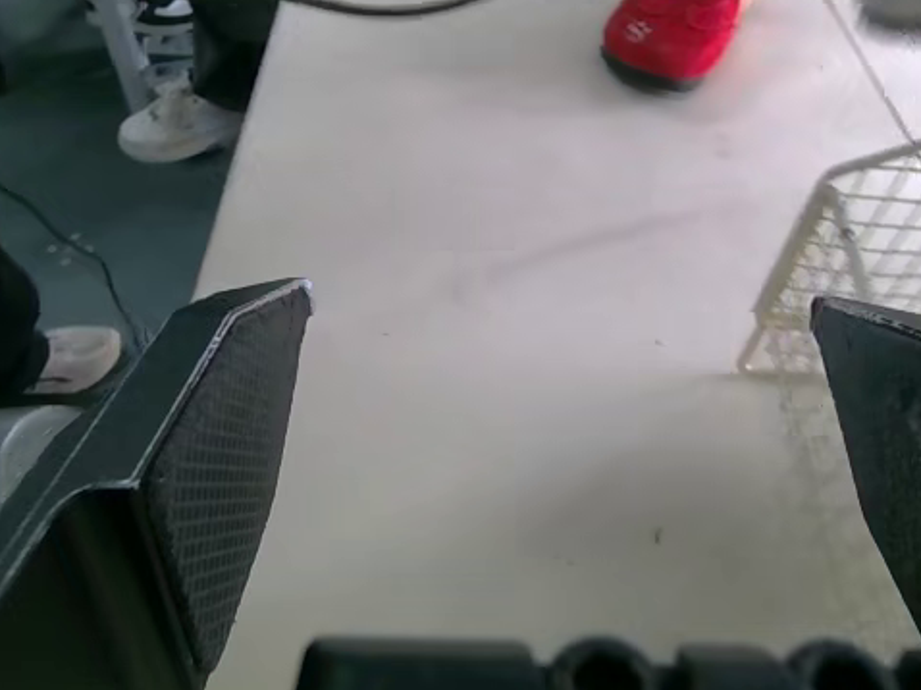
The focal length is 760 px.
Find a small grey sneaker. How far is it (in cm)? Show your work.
Location: (83, 353)
Edge pixels: (75, 328), (75, 392)
Span in pixels = 392 - 328 = 64 px
Physical span ≈ 8.6 cm
Distance from the camera = focal length × physical span / span in pixels = 760 × 8.6 / 64 = 102.1 cm
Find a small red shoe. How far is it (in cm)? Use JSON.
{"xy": [671, 29], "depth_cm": 42.3}
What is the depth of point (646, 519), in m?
0.271
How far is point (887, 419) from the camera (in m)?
0.083
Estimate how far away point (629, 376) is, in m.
0.311
